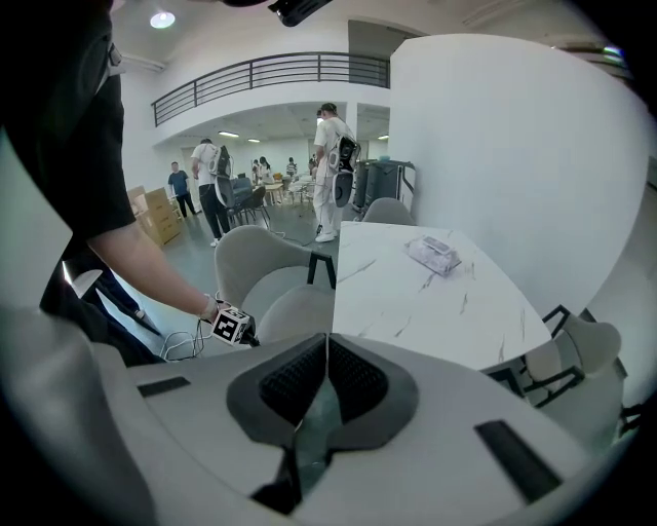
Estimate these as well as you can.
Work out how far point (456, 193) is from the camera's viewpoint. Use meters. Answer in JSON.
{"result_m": 1.35}
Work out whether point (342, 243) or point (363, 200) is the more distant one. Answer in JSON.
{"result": "point (363, 200)"}
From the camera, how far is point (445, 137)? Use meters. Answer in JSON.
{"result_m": 1.30}
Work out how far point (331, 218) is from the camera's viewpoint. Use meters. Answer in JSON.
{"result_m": 2.06}
